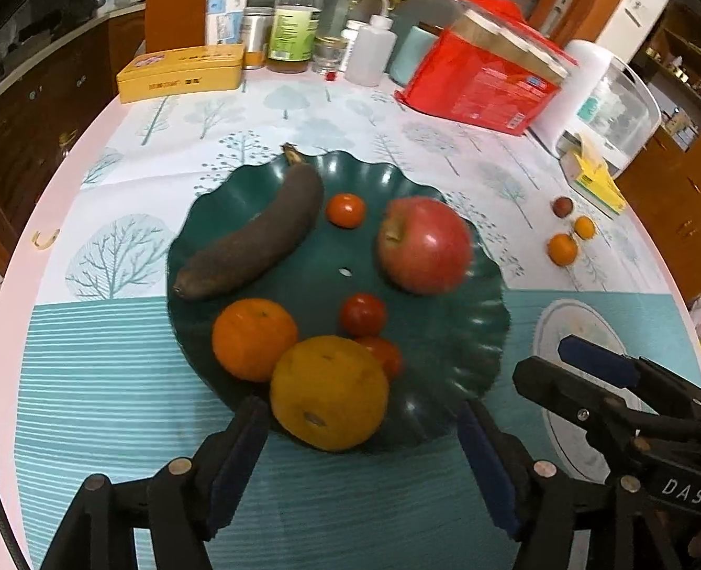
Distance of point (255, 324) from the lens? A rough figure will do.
The camera is 15 cm from point (255, 324).
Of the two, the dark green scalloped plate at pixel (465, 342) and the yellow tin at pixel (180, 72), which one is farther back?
Farther: the yellow tin
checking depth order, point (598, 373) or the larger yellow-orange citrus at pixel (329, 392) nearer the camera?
It looks like the larger yellow-orange citrus at pixel (329, 392) is nearer.
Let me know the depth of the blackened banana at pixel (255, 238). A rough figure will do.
Somewhere near 19 cm.
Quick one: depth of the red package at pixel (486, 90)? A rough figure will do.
Estimated at 40 cm.
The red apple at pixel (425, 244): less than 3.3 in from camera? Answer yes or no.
no
